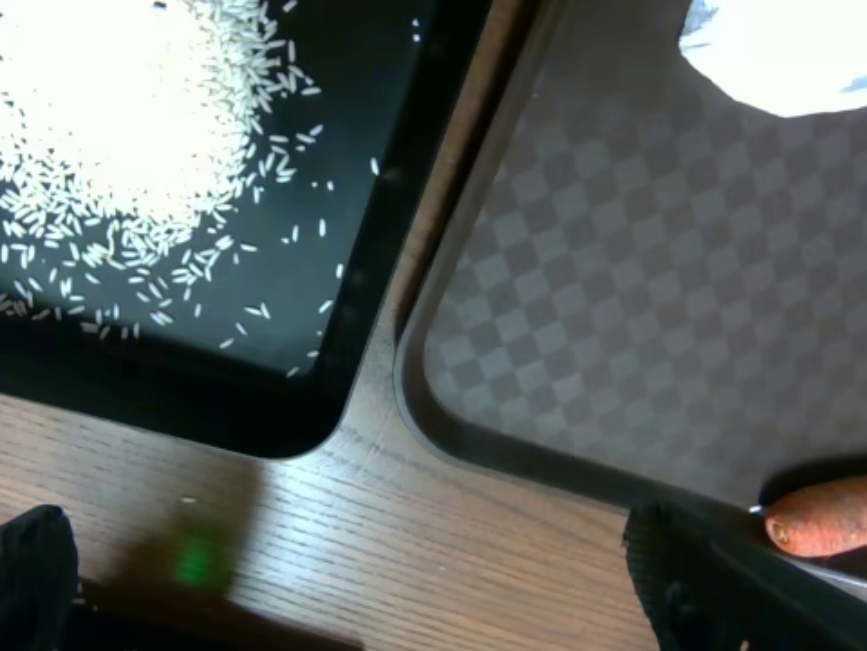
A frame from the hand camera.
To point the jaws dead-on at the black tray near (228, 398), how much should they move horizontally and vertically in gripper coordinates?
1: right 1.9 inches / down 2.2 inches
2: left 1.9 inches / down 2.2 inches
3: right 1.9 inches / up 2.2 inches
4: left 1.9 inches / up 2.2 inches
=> 2
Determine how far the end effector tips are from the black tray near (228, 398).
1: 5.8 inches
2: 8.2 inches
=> 1
